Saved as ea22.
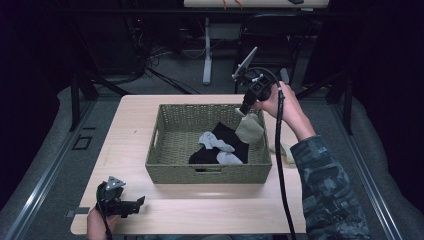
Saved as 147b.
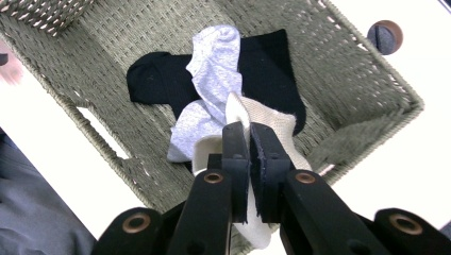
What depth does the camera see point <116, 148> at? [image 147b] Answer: 277 millimeters
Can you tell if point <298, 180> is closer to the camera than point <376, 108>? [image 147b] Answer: yes
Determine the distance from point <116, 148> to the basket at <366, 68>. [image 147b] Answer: 289 millimeters
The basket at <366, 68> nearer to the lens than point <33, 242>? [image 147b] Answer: yes
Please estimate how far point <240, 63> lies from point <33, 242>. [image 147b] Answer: 403 millimeters
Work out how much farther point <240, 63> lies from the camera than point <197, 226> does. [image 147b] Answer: 267 millimeters
